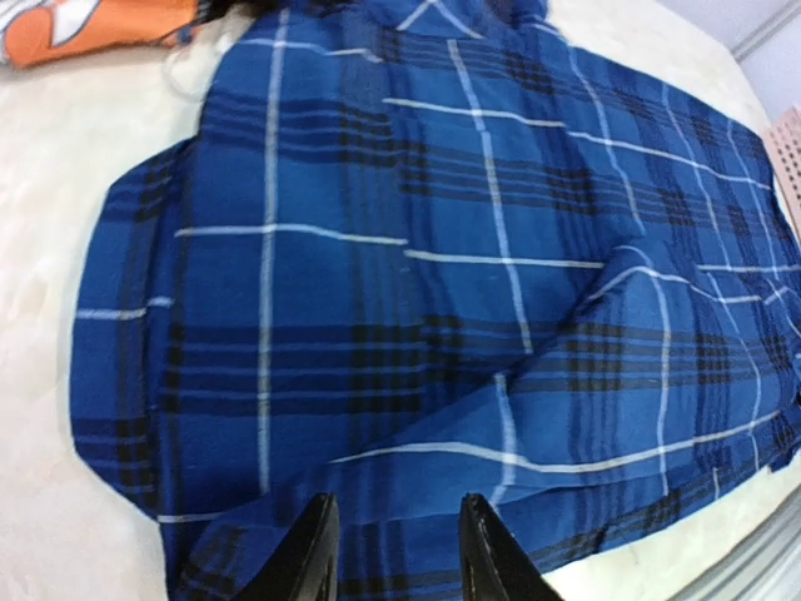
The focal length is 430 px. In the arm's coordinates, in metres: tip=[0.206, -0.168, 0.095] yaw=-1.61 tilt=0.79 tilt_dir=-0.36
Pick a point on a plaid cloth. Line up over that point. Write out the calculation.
Plaid cloth: pixel (448, 256)
Where the gripper would land: (351, 483)
Offset right in the image: about 0.051 m
Offset up in the image: about 0.104 m
Image right, in the arm's axes = (cos(yaw), sin(yaw)) = (cos(-1.61), sin(-1.61)) = (-0.039, -0.999)
Image up, in the arm's axes = (-sin(yaw), cos(yaw)) = (0.999, -0.039)
Move = offset right * image right + offset up * image up = 0.051 * (-0.039, -0.999) + 0.104 * (0.999, -0.039) = (0.102, -0.055) m
New position = tip + move = (0.206, -0.168) + (0.102, -0.055) = (0.308, -0.223) m
Distance to move = sqrt(0.102^2 + (-0.055)^2) = 0.116 m
Lined up before moving (within 0.02 m)? 0.116 >= 0.02, so no
